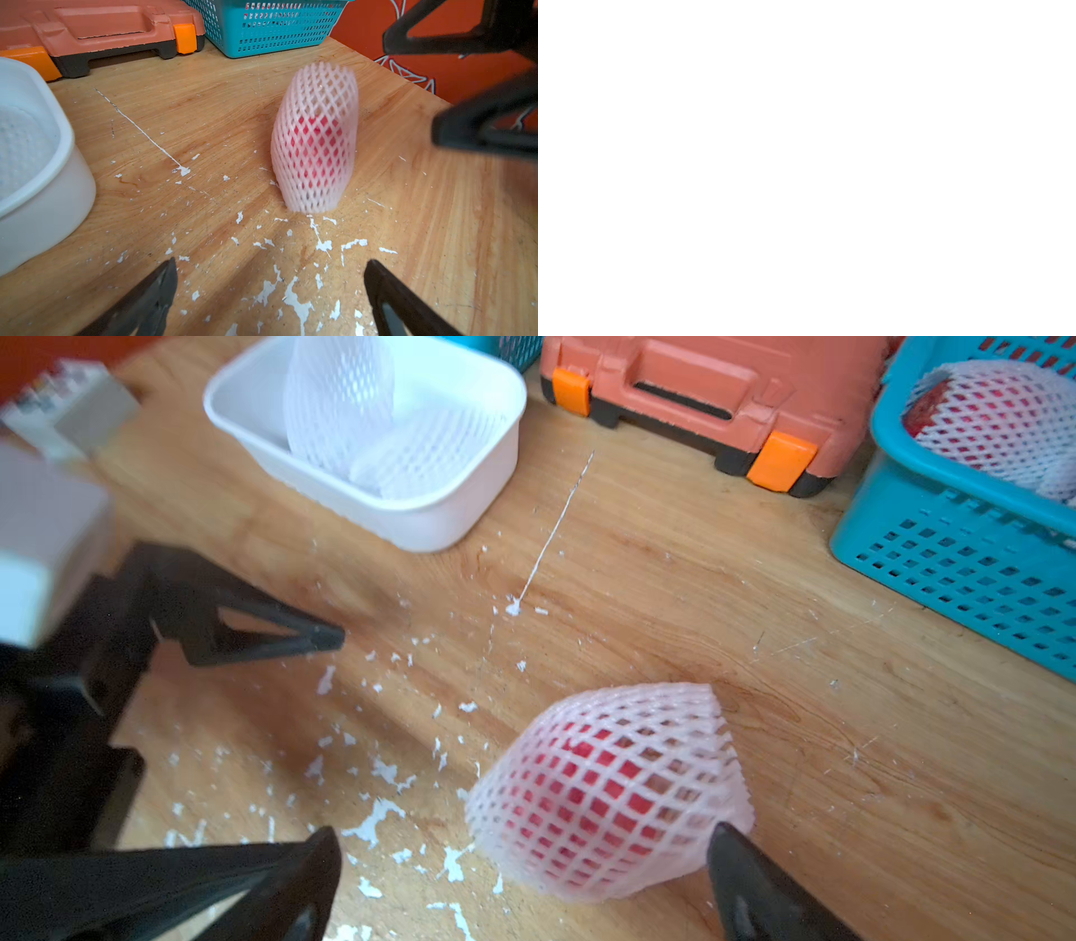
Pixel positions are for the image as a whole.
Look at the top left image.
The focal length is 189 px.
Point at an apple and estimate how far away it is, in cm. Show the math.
Pixel: (317, 146)
Edges: (315, 115), (318, 186)
Size in pixels = sqrt((318 - 315)**2 + (186 - 115)**2) = 71 px
True size ~ 5.6 cm
Distance = focal length * true size / size in pixels = 189 * 5.6 / 71 = 14.9 cm
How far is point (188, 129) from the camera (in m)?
0.231
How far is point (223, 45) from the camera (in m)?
0.338
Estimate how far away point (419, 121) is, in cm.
35.4
